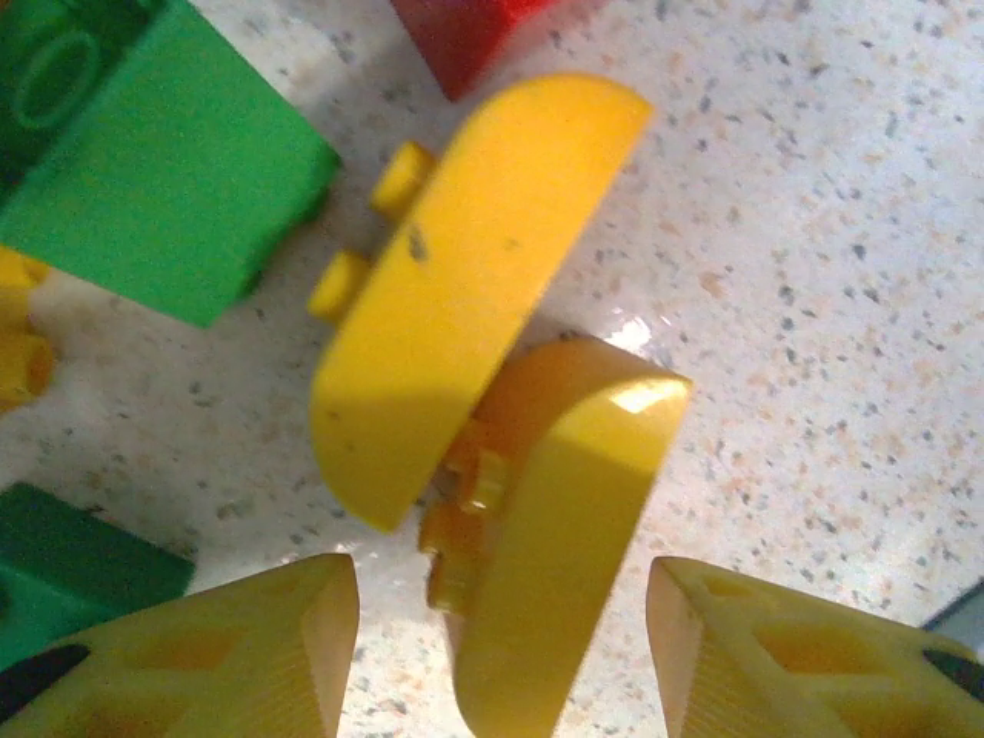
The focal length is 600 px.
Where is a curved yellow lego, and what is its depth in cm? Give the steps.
Location: (489, 216)
Endpoints: (321, 468), (561, 76)
Span in pixels = √((561 - 321)² + (468 - 76)²) = 460 px
True span ≈ 5.4 cm
Depth = focal length · true span / span in pixels = 600 · 5.4 / 460 = 7.0 cm
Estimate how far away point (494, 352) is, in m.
0.075
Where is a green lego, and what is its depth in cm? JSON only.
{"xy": [159, 168], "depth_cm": 6.6}
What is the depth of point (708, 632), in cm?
6.8
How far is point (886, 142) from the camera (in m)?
0.116
